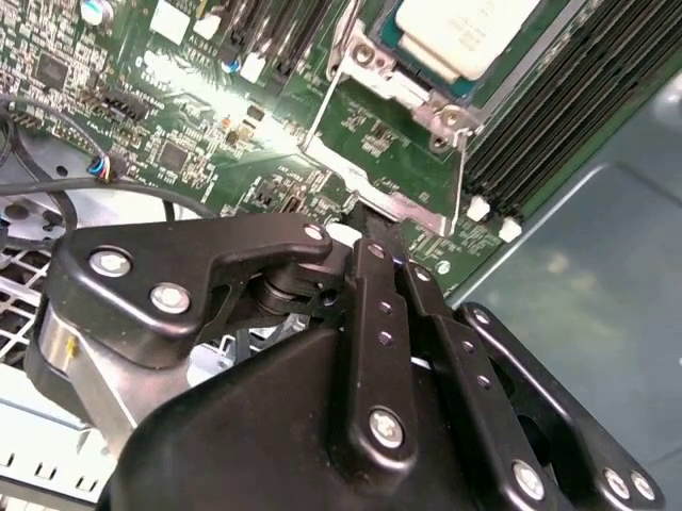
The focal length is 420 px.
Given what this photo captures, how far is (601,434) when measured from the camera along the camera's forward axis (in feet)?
0.30

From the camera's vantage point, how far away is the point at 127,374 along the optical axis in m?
0.07

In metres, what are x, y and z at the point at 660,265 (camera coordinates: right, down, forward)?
(0.110, 0.004, 0.144)

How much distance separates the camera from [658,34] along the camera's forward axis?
167mm

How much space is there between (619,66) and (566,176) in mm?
49

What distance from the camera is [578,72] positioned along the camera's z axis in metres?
0.17

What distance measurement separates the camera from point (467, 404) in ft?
0.26

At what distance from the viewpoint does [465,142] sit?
193 mm

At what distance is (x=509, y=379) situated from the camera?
0.11 m

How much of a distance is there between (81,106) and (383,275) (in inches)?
6.43

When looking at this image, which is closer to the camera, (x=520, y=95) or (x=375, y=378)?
(x=375, y=378)

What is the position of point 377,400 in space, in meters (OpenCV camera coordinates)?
(0.006, 0.023, 0.066)

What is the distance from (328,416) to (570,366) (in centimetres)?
12.4

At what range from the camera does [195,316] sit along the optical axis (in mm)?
70

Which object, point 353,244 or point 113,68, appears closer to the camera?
point 353,244

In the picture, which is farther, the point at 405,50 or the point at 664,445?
the point at 405,50

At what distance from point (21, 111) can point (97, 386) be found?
181mm
